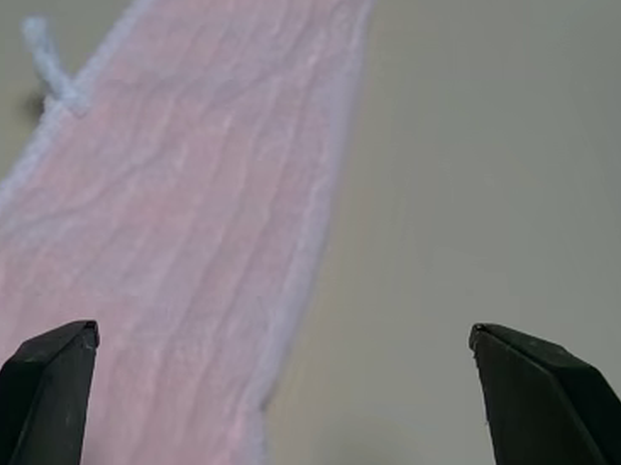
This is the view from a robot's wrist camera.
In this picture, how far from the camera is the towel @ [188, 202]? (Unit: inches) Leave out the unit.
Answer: 9.5
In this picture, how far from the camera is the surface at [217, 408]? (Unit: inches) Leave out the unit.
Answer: 7.2
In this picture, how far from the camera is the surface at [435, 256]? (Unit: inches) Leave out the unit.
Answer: 9.5
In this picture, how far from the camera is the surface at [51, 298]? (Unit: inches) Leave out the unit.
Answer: 8.1
